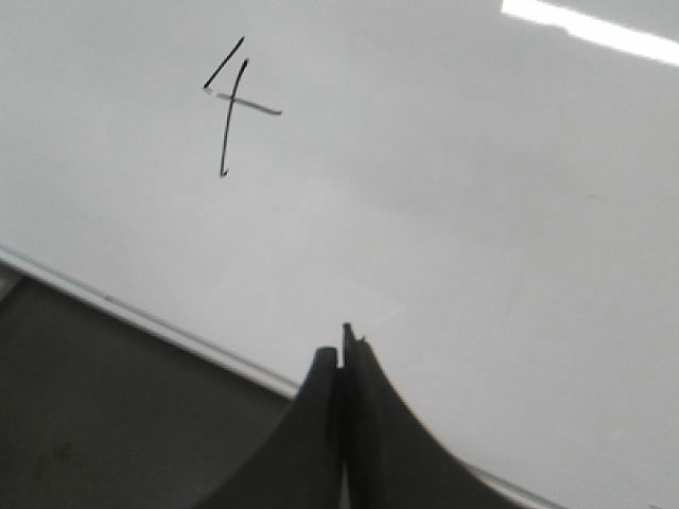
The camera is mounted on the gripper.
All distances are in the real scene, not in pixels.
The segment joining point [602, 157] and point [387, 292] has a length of 18.2 centimeters.
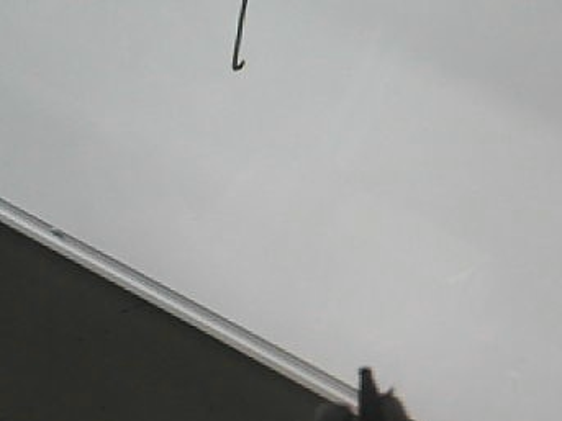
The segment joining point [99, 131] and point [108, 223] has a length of 6.0 centimeters.
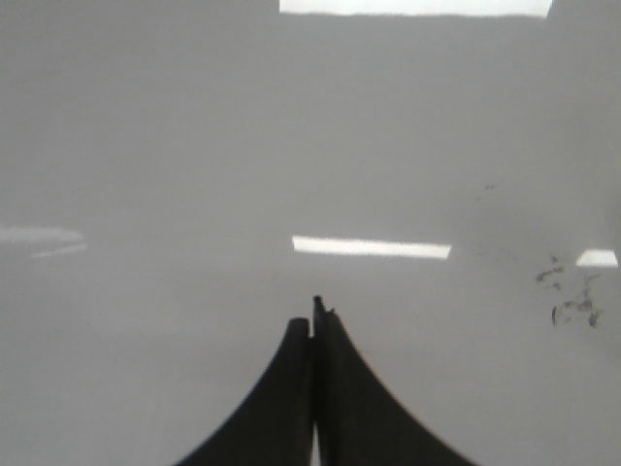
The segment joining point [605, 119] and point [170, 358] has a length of 41.7 centimeters.
